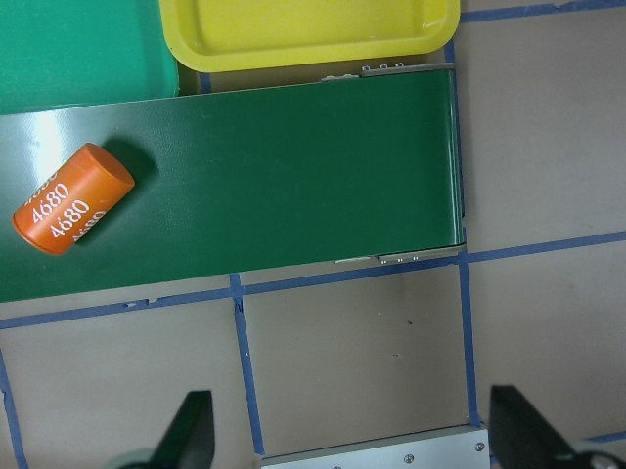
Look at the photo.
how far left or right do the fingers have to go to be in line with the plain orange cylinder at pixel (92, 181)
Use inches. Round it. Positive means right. -7
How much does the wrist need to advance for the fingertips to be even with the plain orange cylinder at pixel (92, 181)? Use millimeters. 190
